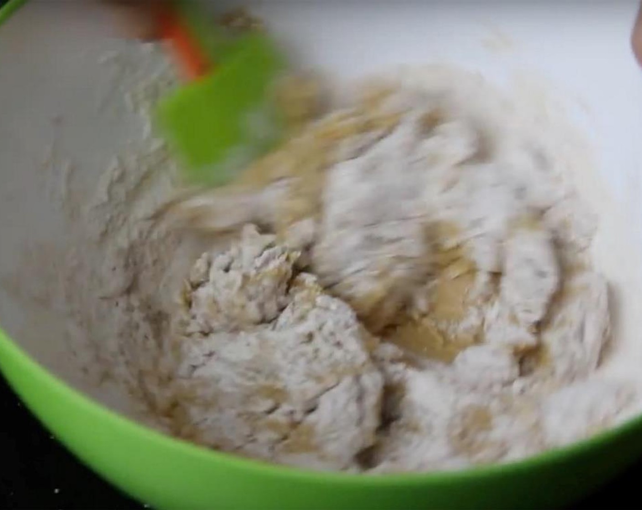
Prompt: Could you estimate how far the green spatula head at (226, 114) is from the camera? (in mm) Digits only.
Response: 586

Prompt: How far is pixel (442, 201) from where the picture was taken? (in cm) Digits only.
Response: 60.0

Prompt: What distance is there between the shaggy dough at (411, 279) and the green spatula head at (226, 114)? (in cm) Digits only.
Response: 10.4

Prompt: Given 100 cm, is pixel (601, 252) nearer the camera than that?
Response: Yes.

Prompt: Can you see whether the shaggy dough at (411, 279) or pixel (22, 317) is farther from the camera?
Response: shaggy dough at (411, 279)

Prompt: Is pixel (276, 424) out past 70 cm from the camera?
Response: No.

